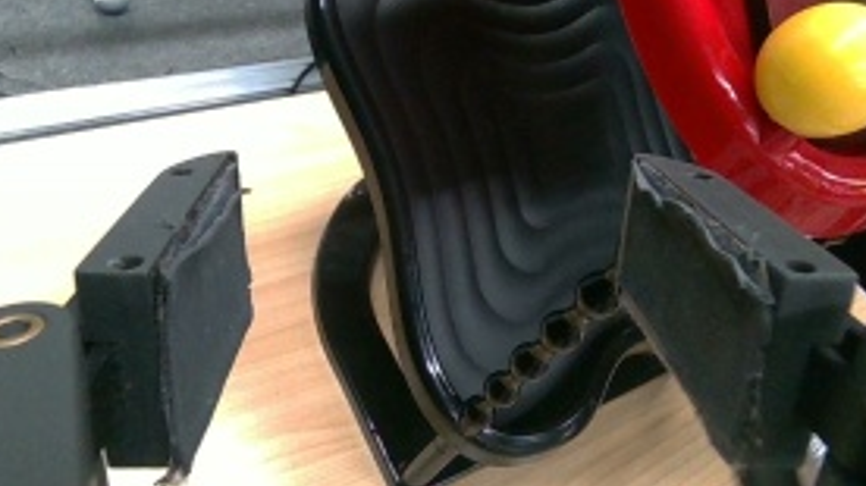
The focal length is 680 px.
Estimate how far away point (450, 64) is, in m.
0.380
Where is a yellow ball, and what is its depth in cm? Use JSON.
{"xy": [833, 61], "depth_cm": 15.1}
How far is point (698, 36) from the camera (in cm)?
17.2
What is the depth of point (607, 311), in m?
0.243
